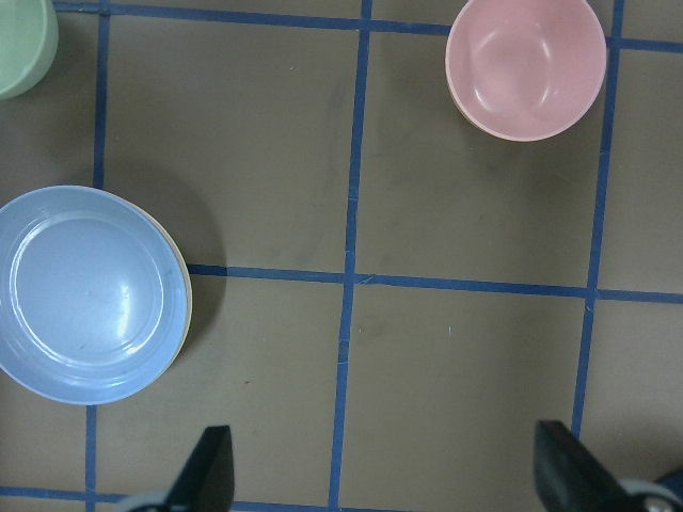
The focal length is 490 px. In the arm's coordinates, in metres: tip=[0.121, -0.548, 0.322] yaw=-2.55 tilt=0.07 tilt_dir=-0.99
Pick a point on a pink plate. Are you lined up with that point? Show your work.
Pink plate: pixel (525, 59)
Spot straight below the gripper: (357, 306)
Gap right in the picture ≈ 0.161 m
Gap up in the picture ≈ 0.233 m
Picture right, in the arm's axes = (cos(yaw), sin(yaw)) = (cos(-2.55), sin(-2.55)) = (-0.830, -0.558)
Picture up, in the arm's axes = (-sin(yaw), cos(yaw)) = (0.558, -0.830)
Move = gap right × picture right + gap up × picture up = 0.161 × (-0.830, -0.558) + 0.233 × (0.558, -0.830) = (-0.004, -0.283) m
Target = tip + move = (0.121, -0.548) + (-0.004, -0.283) = (0.117, -0.831) m
Distance to move = √((-0.004)² + (-0.283)²) = 0.283 m
Lined up (within 0.02 m)? 0.283 ≥ 0.02, so no
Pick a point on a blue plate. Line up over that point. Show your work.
Blue plate: pixel (96, 293)
Spot straight below the gripper: (357, 306)
Gap right in the picture ≈ -0.255 m
Gap up in the picture ≈ 0.019 m
Picture right, in the arm's axes = (cos(yaw), sin(yaw)) = (cos(-2.55), sin(-2.55)) = (-0.830, -0.558)
Picture up, in the arm's axes = (-sin(yaw), cos(yaw)) = (0.558, -0.830)
Move = gap right × picture right + gap up × picture up = -0.255 × (-0.830, -0.558) + 0.019 × (0.558, -0.830) = (0.222, 0.127) m
Target = tip + move = (0.121, -0.548) + (0.222, 0.127) = (0.343, -0.421) m
Distance to move = √(0.222² + 0.127²) = 0.256 m
Lined up before moving (within 0.02 m)? 0.256 ≥ 0.02, so no
